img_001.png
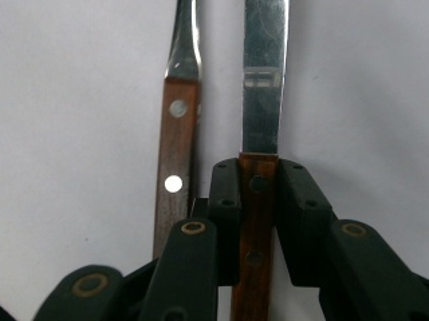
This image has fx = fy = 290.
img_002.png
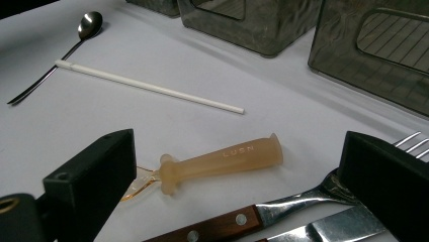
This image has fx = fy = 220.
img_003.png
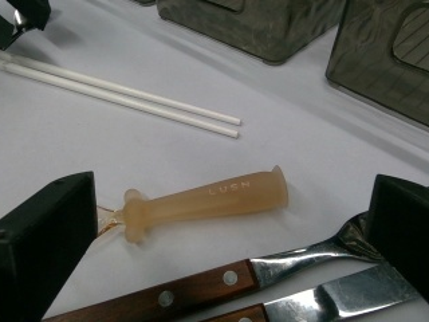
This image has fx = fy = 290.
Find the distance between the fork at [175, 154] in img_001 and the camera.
10.5 cm
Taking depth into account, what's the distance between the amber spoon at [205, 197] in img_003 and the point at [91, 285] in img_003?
6.4 cm
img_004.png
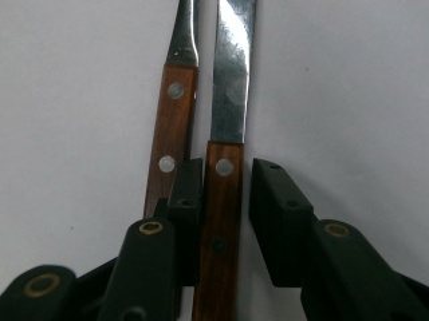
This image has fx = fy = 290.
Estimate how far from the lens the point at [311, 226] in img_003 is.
14.0 cm
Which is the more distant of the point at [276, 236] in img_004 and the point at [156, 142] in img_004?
the point at [156, 142] in img_004
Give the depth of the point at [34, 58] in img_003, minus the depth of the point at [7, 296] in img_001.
13.1 cm
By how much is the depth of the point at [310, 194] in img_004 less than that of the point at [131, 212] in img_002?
2.7 cm
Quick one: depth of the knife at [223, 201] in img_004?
9.0 cm
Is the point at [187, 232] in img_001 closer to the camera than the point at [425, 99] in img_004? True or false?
true
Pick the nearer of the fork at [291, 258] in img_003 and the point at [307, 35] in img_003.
the fork at [291, 258] in img_003
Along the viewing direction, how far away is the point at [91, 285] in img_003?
12.6 cm
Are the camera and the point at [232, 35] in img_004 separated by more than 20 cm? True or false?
false
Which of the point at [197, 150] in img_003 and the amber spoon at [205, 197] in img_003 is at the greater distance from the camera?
the point at [197, 150] in img_003
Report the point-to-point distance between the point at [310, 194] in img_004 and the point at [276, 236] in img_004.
4.3 cm
